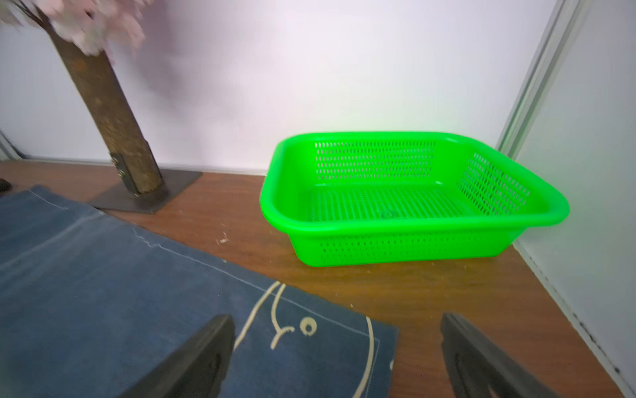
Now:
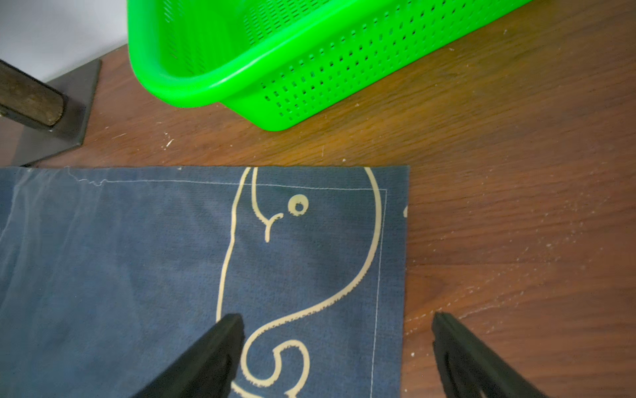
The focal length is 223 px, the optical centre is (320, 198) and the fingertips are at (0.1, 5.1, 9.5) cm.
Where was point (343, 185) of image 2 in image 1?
[347, 324]
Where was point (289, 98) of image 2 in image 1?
[332, 249]
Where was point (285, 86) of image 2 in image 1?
[334, 243]
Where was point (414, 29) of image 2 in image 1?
[416, 245]
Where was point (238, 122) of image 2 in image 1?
[281, 247]
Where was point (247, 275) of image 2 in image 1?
[242, 374]
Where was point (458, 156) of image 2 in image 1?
[434, 335]
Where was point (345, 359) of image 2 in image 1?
out of view
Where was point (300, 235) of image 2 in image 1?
[303, 353]
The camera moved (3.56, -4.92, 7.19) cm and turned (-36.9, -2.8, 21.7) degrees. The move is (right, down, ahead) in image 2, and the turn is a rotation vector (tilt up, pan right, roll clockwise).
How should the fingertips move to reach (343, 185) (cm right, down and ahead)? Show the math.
Match in image 1: (347, 324)
Lens distortion: small, but non-square pixels can throw off triangulation
Estimated depth ~ 18.9 cm
Right of the camera = (x - centre x) * depth / focal length = (343 - 320) * 18.9 / 223 = 1.9 cm
Down from the camera = (y - centre y) * depth / focal length = (185 - 198) * 18.9 / 223 = -1.1 cm
Offset = (right, down, depth) - fingertips = (1.9, -1.1, 18.9) - (0.1, 5.1, 9.5) = (1.8, -6.2, 9.4) cm
Would the fingertips close on that exact spot? no
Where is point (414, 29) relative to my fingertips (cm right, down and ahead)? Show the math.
Match in image 1: (416, 245)
Lens distortion: small, but non-square pixels can throw off triangulation
Estimated depth ~ 16.2 cm
Right of the camera ~ 6.8 cm
Down from the camera ~ -11.5 cm
Offset = (right, down, depth) - fingertips = (6.8, -11.5, 16.2) - (0.1, 5.1, 9.5) = (6.7, -16.6, 6.7) cm
Would the fingertips close on that exact spot? no
